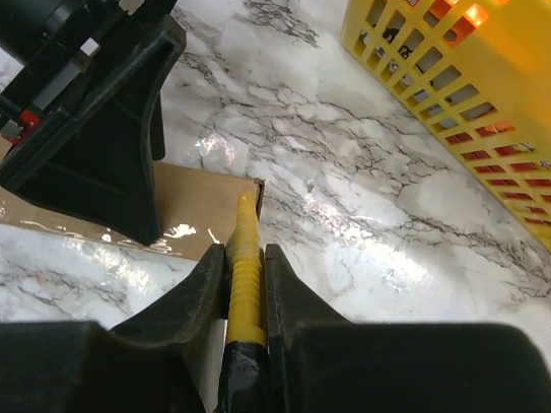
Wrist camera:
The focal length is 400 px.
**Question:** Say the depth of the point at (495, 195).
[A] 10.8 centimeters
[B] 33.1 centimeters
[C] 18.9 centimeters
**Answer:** [B] 33.1 centimeters

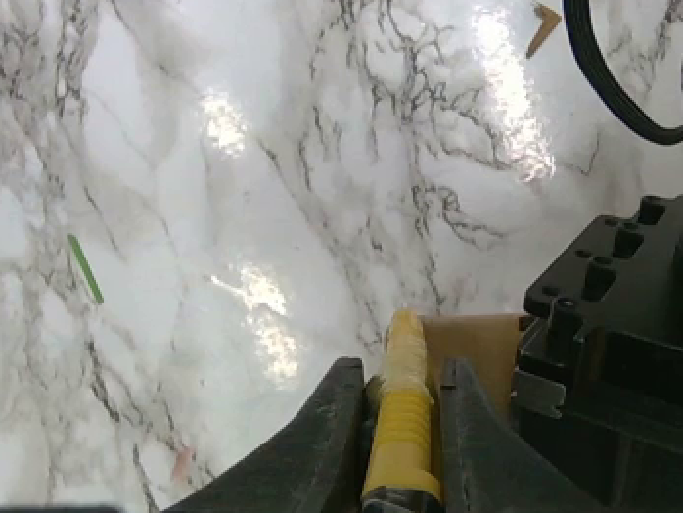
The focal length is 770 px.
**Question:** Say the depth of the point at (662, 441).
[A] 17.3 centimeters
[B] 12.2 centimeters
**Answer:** [B] 12.2 centimeters

